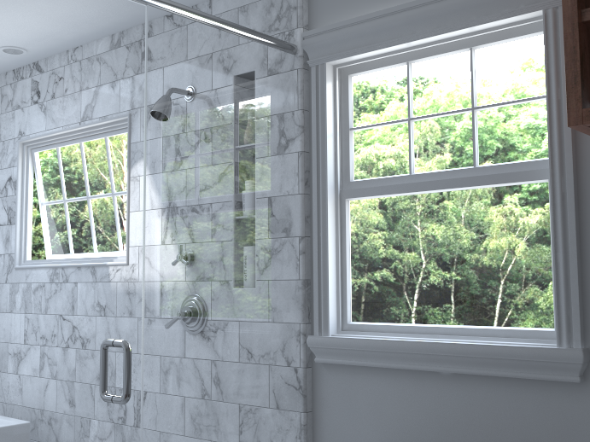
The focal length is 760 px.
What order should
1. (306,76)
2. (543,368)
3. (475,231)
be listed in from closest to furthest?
1. (543,368)
2. (306,76)
3. (475,231)

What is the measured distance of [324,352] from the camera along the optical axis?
276cm

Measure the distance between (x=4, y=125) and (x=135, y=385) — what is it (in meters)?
2.77

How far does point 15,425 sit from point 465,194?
11407 millimetres

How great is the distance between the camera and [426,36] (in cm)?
255

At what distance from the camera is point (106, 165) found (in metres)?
6.21

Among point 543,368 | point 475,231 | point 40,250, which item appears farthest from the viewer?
point 475,231

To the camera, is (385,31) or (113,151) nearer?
(385,31)

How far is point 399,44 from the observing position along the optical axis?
2.62 metres

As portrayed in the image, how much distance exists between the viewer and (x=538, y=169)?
93.4 inches

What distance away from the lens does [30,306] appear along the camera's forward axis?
5626 mm

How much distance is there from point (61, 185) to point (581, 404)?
16.2 ft

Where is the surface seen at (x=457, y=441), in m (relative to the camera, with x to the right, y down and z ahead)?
(0.52, 0.71, 2.43)

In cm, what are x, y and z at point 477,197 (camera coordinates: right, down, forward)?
(358, -46, 1479)

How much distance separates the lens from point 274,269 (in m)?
5.83

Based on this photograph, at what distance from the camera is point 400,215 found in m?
15.2

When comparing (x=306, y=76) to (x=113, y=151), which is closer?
(x=306, y=76)

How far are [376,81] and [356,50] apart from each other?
45.1 feet

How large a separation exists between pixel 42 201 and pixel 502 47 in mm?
11707

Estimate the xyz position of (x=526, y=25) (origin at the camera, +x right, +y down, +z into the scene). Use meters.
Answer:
(0.75, -0.63, 2.42)

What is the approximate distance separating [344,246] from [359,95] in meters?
13.7

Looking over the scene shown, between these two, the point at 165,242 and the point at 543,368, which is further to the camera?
the point at 165,242

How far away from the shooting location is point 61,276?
5.66 metres
